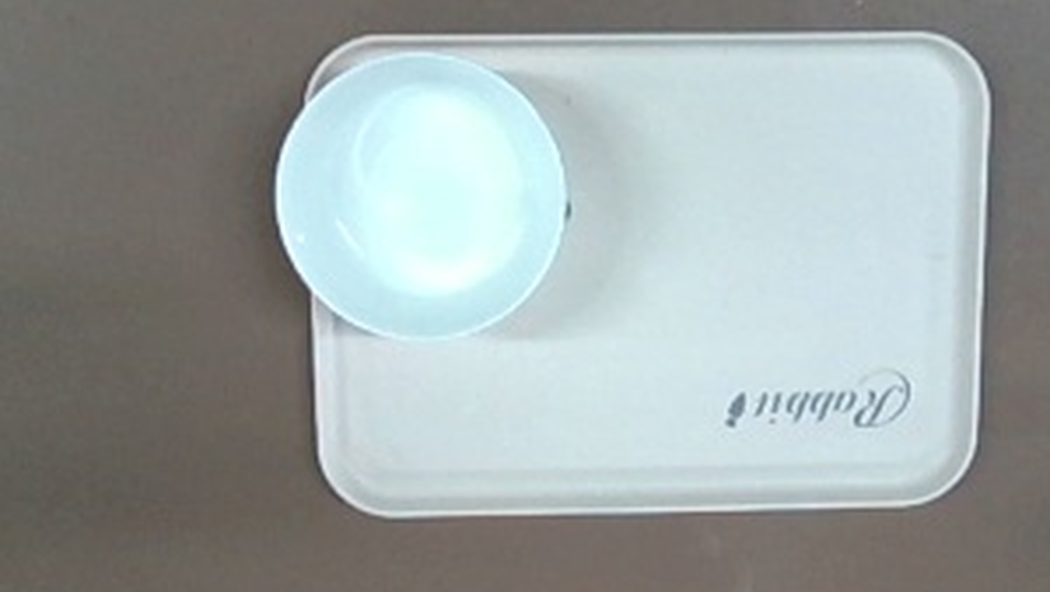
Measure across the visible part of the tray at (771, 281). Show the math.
Actual size ≈ 21.9 cm
Edges: (651, 36), (651, 509)
Size in pixels = 509 - 36 = 473 px
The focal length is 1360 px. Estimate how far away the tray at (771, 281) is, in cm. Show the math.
Distance from the camera = focal length * actual size / size in pixels = 1360 * 21.9 / 473 = 63.0 cm
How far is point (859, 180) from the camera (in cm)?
62.0
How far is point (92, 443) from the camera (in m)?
0.62
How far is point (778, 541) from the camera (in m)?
0.65
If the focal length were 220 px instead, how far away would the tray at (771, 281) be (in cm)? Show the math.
Distance from the camera = focal length * actual size / size in pixels = 220 * 21.9 / 473 = 10.2 cm
